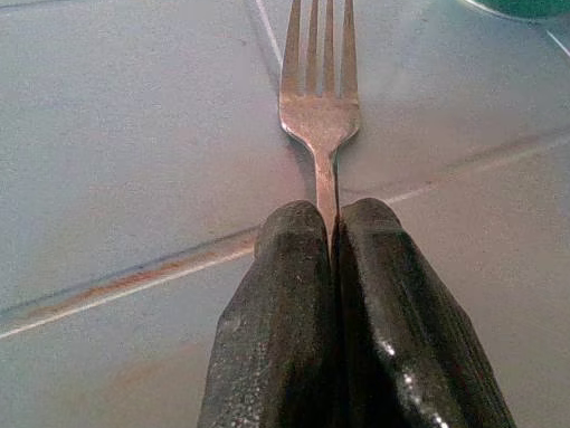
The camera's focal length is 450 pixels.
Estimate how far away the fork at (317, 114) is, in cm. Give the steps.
Physical span ≈ 2.3 cm
Edge pixels: (279, 114), (359, 114)
Span in the image = 359 - 279 = 80 px
Depth = focal length · physical span / span in the image = 450 · 2.3 / 80 = 12.9 cm
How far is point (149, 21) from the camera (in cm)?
15.1
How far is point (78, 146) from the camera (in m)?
0.121
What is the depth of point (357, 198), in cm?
12.0
